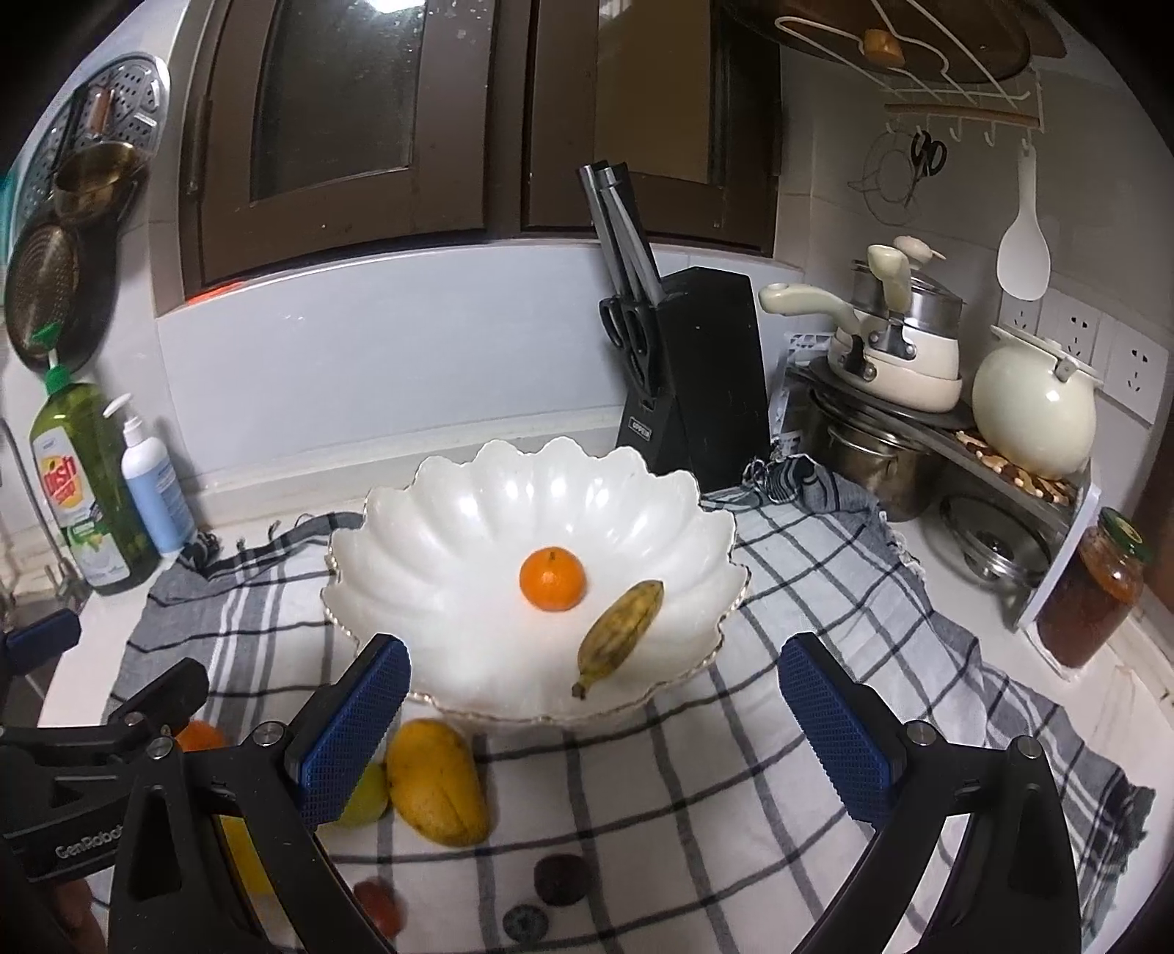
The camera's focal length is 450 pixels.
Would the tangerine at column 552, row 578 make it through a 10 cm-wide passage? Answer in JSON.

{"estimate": true}

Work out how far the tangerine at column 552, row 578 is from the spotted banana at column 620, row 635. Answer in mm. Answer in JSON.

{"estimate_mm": 64}

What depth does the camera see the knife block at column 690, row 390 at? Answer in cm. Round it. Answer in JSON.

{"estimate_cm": 40}

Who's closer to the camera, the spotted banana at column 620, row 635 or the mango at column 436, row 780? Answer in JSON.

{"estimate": "mango"}

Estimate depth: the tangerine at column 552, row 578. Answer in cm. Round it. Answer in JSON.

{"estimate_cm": 31}

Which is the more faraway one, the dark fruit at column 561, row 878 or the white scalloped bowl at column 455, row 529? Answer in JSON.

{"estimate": "white scalloped bowl"}

